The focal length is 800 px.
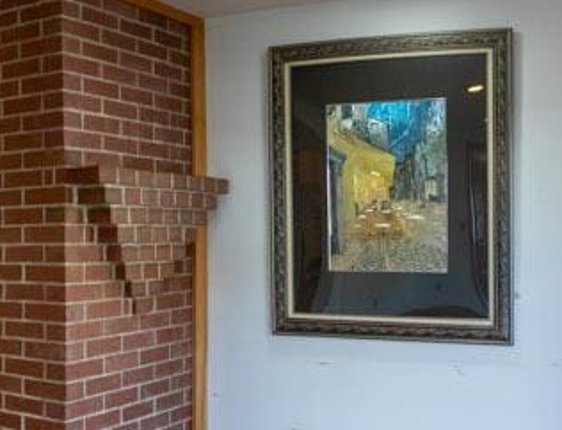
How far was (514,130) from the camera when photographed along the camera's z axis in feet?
9.15

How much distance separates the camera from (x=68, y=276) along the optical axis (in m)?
2.82

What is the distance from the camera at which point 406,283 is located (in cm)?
296

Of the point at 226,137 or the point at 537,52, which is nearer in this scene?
the point at 537,52

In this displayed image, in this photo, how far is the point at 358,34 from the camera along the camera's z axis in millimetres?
3053

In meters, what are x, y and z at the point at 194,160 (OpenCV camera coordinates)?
(-0.35, -0.22, 3.36)

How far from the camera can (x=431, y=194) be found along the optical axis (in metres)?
2.91

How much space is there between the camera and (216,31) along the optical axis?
3.37m

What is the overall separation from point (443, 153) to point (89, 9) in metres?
1.36

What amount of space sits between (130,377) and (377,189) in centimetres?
116

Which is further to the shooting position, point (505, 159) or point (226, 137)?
point (226, 137)

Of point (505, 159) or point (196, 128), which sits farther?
point (196, 128)

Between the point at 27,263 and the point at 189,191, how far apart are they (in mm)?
630

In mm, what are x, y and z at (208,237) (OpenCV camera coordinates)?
(-294, 92, 3383)

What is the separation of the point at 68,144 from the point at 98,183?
0.17 meters

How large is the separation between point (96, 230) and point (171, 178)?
33cm

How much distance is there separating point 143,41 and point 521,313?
5.74 ft

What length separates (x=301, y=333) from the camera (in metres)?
3.16

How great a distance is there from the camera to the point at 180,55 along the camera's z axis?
3313 millimetres

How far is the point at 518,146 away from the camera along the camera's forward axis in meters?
2.79

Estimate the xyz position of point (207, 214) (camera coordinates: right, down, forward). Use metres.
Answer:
(-0.30, 0.00, 3.35)
